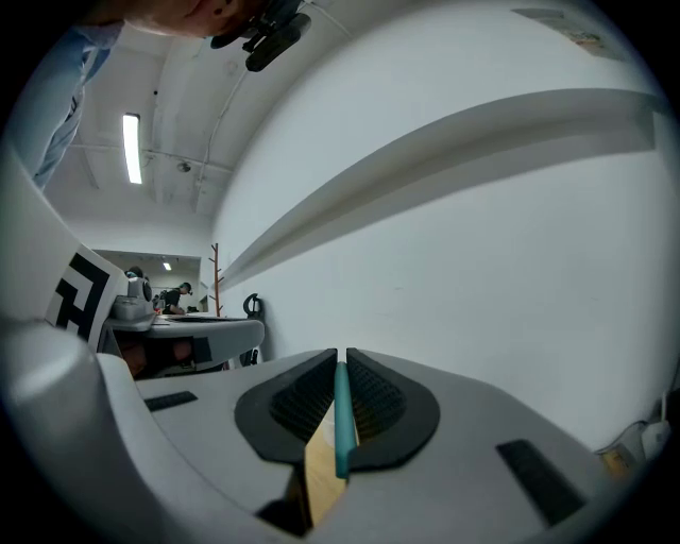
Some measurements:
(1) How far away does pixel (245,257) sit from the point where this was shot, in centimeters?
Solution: ~139.6 cm
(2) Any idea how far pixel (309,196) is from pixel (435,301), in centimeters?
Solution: ~66.1 cm
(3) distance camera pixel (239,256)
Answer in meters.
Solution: ~1.327 m
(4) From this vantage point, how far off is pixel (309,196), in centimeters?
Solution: ~67.8 cm
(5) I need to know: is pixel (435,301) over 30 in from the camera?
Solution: No
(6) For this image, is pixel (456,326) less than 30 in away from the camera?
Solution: Yes
